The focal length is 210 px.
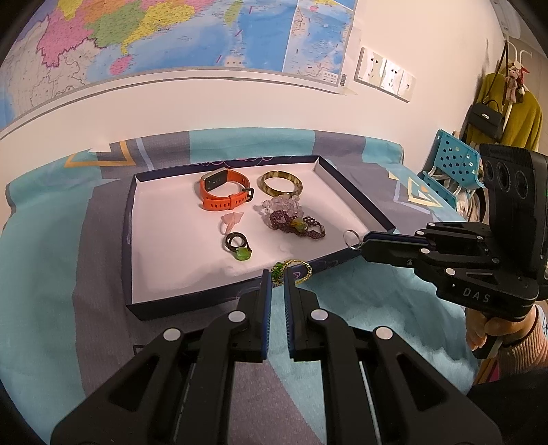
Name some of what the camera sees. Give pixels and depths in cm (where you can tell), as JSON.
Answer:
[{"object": "orange watch", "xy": [223, 193]}, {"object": "purple bead bracelet", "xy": [295, 223]}, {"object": "green bead", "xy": [278, 271], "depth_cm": 13.2}, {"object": "blue perforated chair", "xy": [452, 161], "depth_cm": 62.4}, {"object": "pink ring", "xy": [232, 219]}, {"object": "dark blue box lid", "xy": [130, 219], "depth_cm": 18.6}]

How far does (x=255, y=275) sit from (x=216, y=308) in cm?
5.0

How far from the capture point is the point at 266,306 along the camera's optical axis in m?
0.09

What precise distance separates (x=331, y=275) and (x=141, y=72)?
0.39 meters

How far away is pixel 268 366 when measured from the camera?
13.5cm

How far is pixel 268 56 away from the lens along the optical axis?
0.28 m

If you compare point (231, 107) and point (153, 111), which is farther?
point (231, 107)

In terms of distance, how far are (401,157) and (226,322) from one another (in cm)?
70.4

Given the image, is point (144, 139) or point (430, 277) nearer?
point (430, 277)

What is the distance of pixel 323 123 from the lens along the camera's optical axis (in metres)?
0.43

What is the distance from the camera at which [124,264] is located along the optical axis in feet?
0.46

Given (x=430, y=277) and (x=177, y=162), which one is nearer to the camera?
(x=430, y=277)

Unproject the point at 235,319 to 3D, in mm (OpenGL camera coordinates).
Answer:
(-16, -39, -77)

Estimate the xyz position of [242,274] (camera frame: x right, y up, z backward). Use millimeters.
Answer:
(-31, -50, -193)

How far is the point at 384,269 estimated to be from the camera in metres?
0.23

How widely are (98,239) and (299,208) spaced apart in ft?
0.83

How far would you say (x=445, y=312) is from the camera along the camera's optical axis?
0.609 feet

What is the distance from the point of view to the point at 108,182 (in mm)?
268
